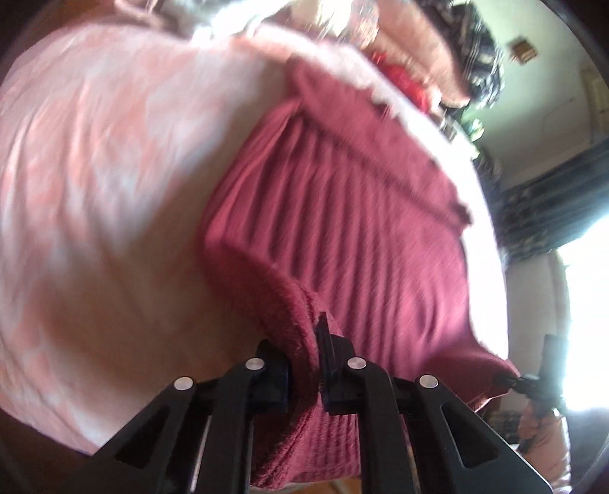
[request] Say the depth of the dark red ribbed knit sweater located at 362,227. (Unit: meters)
[reply] approximately 0.263 m
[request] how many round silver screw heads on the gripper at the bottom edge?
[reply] Four
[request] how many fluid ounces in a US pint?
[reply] 16 fl oz
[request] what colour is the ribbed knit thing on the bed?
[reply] It's dark red, close to maroon.
[request] Is the spot at 246,336 or the spot at 413,147 the nearer one?
[reply] the spot at 246,336
[request] In this picture, how far from the camera is the spot at 463,164, in meters?
[reply] approximately 0.738 m
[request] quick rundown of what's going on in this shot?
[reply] A dark red ribbed knit garment is spread out on a bed with pale pink and white bedding. The black gripper at the bottom is holding one part of it, and a second dark gripper is at the other side on the right. More fabric is piled at the far end, and there's a bright window with a dark curtain on the right.
